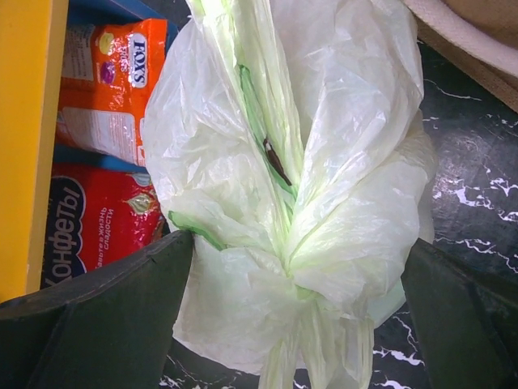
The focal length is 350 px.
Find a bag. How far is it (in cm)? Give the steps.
Location: (291, 160)
Opposite edges: (158, 194), (426, 194)
Size in the image = 426 - 158 = 268 px
True size ~ 10.8 cm
Depth = focal length * true size / size in the image = 350 * 10.8 / 268 = 14.1 cm
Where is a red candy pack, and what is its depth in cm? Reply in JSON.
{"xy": [104, 224], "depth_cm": 32.3}
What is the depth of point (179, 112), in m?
0.138
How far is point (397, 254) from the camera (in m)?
0.126
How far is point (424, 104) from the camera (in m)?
0.315
